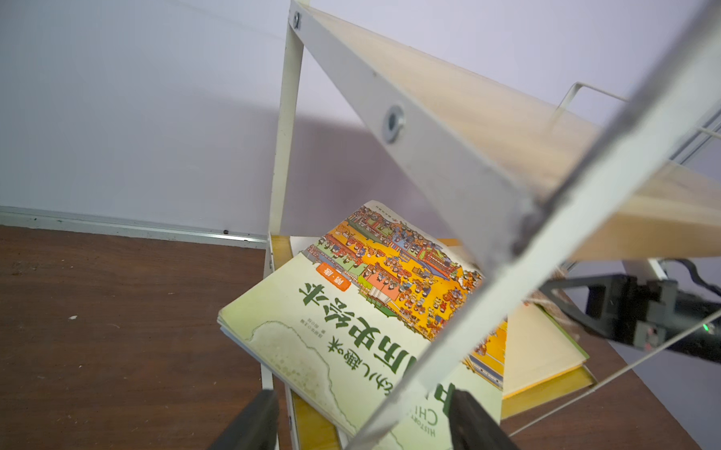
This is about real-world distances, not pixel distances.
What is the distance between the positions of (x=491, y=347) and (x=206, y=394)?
0.294 metres

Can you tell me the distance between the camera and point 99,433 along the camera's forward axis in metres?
0.251

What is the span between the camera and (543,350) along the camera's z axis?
0.246 m

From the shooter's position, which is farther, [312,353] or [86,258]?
[86,258]

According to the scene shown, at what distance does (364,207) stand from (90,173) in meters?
0.396

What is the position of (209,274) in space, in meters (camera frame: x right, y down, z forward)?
(-0.226, 0.069, 0.400)

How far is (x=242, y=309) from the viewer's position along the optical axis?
0.178 meters

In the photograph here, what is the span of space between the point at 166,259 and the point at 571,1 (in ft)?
2.225

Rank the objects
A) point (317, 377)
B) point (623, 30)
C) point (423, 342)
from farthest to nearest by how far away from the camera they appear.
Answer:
point (623, 30) → point (423, 342) → point (317, 377)

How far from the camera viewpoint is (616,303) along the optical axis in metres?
0.284

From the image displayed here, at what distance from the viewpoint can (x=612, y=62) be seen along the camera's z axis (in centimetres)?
44.6

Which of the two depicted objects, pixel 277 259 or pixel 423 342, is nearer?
pixel 423 342

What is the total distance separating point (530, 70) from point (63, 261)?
2.371 feet

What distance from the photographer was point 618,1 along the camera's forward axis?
39.0 centimetres

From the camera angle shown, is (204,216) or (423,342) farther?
(204,216)

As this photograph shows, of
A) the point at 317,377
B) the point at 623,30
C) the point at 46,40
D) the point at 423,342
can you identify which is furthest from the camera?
the point at 623,30

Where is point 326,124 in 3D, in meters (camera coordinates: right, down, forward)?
(-0.052, -0.145, 0.414)

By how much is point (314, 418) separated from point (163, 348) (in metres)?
0.254

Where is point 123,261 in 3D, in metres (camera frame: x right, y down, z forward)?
(-0.333, 0.048, 0.376)

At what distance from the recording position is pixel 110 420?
259 millimetres

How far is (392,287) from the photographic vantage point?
0.228 m

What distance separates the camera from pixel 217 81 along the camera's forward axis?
34.8 cm

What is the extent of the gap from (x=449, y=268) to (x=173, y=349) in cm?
32.4
